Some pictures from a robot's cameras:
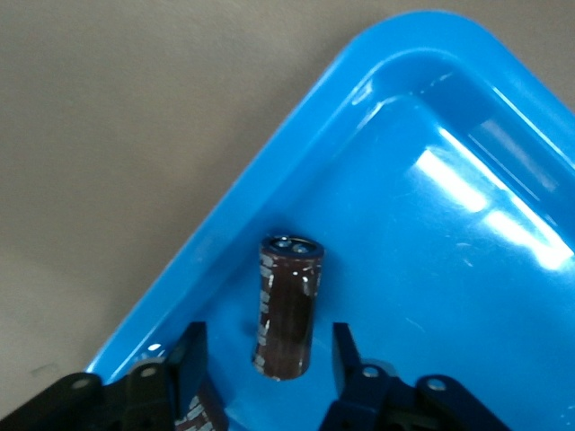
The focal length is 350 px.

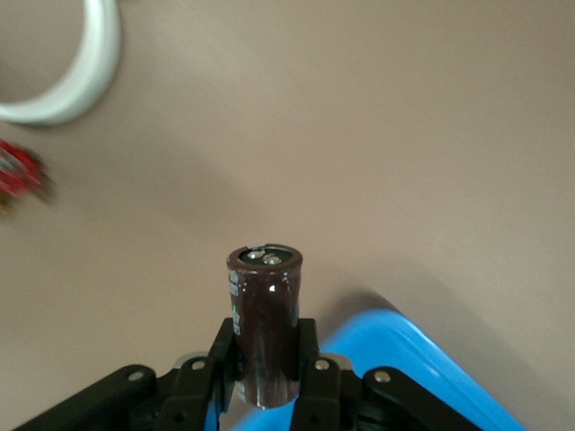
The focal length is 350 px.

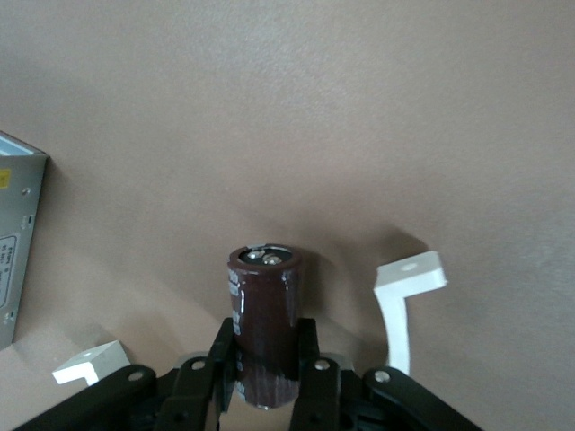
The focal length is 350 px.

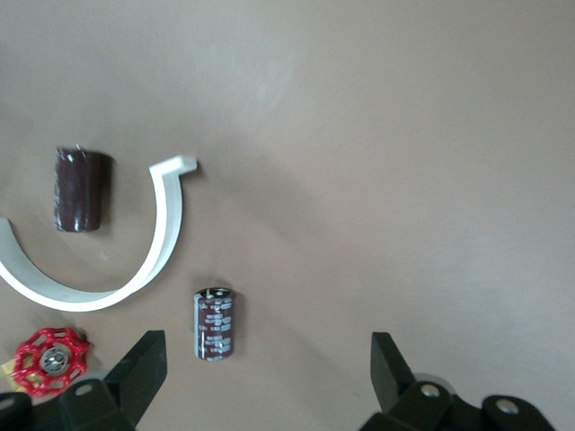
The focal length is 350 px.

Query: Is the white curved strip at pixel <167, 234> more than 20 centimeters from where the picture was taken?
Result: Yes
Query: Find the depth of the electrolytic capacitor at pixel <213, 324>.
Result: 25.0 centimeters
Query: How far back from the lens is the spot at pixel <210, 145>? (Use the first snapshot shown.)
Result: 16.4 centimeters
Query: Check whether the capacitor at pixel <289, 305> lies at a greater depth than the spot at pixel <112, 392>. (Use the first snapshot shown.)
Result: Yes
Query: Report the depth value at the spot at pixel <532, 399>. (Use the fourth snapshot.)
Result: 25.3 centimeters
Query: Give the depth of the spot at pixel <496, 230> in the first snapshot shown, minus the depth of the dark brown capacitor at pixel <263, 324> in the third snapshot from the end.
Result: 3.0 centimeters
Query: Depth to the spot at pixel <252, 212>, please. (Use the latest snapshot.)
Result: 26.2 centimeters
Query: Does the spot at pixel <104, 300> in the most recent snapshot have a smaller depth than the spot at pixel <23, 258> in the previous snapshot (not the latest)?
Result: No
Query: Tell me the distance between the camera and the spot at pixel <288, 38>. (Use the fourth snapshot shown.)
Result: 24.3 centimeters
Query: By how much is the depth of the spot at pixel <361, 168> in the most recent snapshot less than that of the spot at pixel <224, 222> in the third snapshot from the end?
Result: 6.9 centimeters
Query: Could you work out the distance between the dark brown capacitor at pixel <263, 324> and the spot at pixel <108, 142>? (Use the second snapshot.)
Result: 26.6 centimeters
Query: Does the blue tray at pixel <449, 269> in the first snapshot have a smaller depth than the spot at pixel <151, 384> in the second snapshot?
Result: No
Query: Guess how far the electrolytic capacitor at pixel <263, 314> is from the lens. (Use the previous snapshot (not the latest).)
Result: 13.0 centimeters
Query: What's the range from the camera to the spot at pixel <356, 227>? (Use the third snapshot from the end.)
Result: 30.9 centimeters
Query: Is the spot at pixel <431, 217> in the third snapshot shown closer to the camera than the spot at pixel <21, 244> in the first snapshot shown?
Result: Yes
